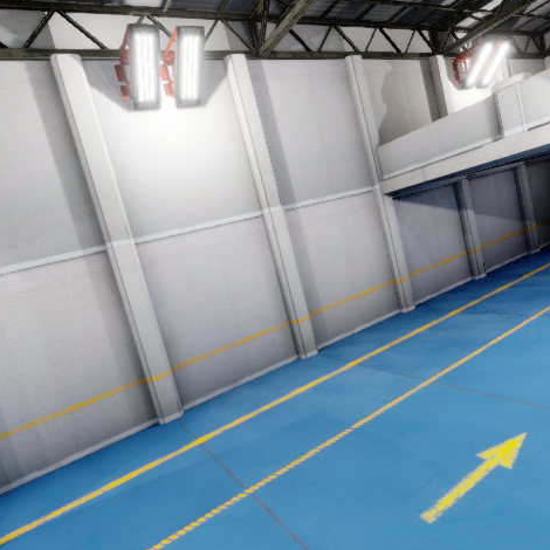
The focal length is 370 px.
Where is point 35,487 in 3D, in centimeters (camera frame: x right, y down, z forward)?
(-447, 396, 663)

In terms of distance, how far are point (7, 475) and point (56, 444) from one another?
93 cm

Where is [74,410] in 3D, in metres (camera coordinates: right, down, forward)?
(-4.12, 2.77, 7.37)

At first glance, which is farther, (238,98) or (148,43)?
(238,98)

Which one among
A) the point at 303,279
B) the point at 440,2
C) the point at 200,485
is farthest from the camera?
the point at 440,2

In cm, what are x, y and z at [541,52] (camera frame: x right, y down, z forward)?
(1179, -991, 1769)

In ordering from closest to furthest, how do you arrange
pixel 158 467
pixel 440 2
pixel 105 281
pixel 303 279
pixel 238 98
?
pixel 158 467
pixel 105 281
pixel 238 98
pixel 303 279
pixel 440 2

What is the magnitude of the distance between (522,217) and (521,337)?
10142mm

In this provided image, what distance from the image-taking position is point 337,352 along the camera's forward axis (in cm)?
1000

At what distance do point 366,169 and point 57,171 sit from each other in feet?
28.2

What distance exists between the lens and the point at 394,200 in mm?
12467

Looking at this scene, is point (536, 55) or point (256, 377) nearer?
point (256, 377)

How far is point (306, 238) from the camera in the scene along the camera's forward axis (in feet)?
34.7

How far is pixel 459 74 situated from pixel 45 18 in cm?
1366

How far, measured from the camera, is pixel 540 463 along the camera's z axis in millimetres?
4599

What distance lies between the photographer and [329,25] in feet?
37.3

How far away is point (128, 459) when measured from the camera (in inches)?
272

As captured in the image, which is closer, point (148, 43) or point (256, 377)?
point (148, 43)

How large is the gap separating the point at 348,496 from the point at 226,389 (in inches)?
193

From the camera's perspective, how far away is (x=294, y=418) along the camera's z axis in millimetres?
7025

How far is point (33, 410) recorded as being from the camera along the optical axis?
7.00m

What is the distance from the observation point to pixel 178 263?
8.64 metres

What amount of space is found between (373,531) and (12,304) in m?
7.12
